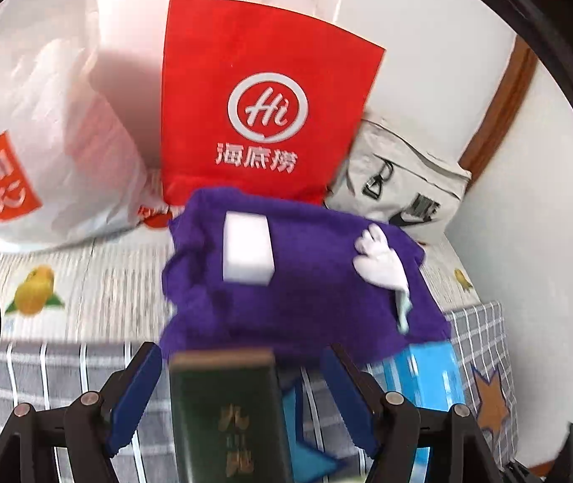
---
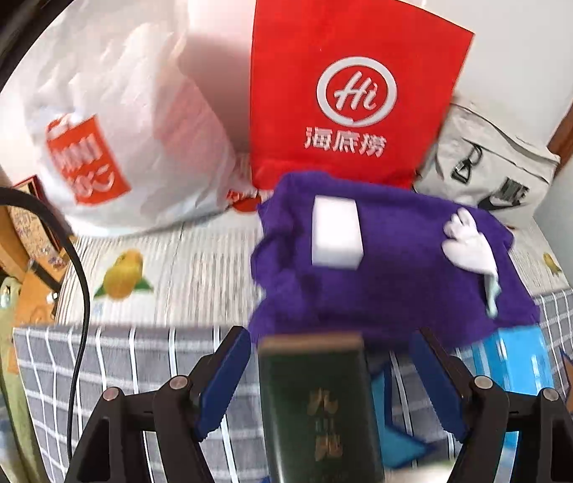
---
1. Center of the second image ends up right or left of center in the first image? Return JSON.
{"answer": "left"}
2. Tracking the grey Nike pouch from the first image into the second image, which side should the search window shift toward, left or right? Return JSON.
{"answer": "right"}
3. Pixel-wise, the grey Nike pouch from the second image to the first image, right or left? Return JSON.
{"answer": "left"}
